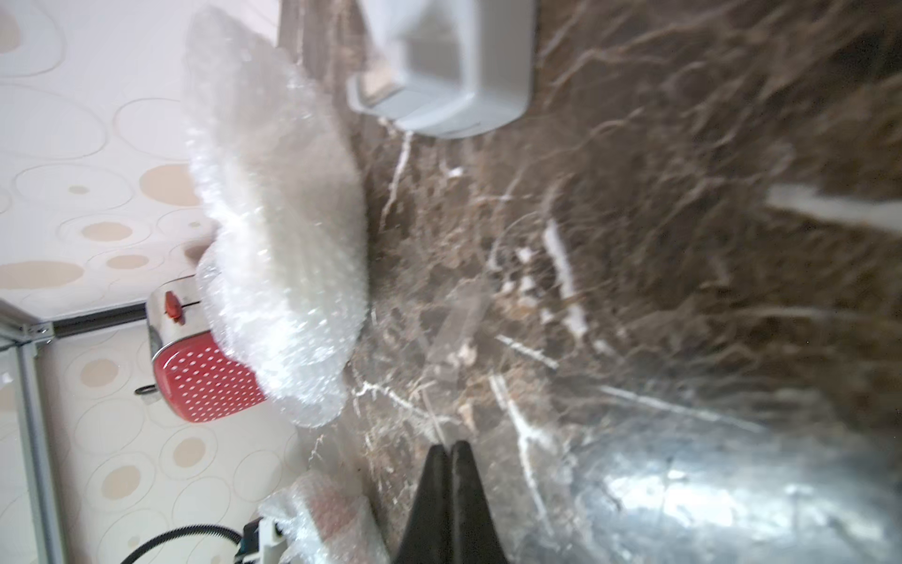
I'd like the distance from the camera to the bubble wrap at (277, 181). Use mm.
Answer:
Looks like 170 mm.
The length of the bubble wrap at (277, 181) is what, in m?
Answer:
around 0.270 m
